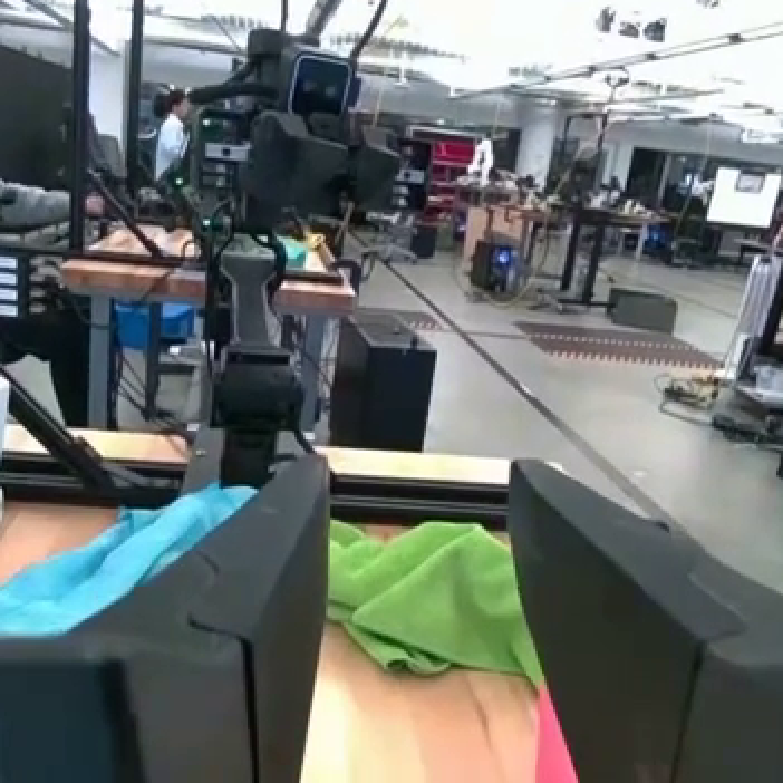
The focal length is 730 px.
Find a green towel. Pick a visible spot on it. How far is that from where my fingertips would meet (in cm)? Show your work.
Where the fingertips would meet: at (416, 500), depth: about 10.9 cm
Green towel: at (424, 605), depth: about 52.5 cm
Forward = object depth - fingertip depth = 52.5 - 10.9 = 41.6 cm
Right of the fingertips: about 4.6 cm
Down from the fingertips: about 14.7 cm
Total distance = sqrt(forward^2 + right^2 + down^2) = sqrt(41.6^2 + 4.6^2 + 14.7^2) = 44.4 cm
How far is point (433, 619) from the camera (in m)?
0.524
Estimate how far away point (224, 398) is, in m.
0.685
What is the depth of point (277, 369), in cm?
68.8
